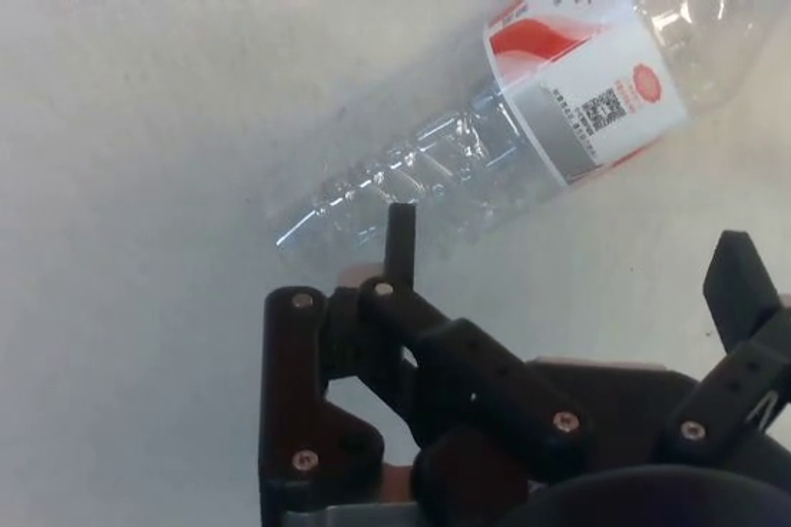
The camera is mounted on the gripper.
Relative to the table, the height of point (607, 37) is 6 cm.
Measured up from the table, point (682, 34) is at 6 cm.
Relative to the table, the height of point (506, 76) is 6 cm.
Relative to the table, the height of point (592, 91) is 6 cm.
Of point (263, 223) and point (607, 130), point (607, 130) is higher.
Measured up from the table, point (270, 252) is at 0 cm.
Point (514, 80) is 6 cm above the table.
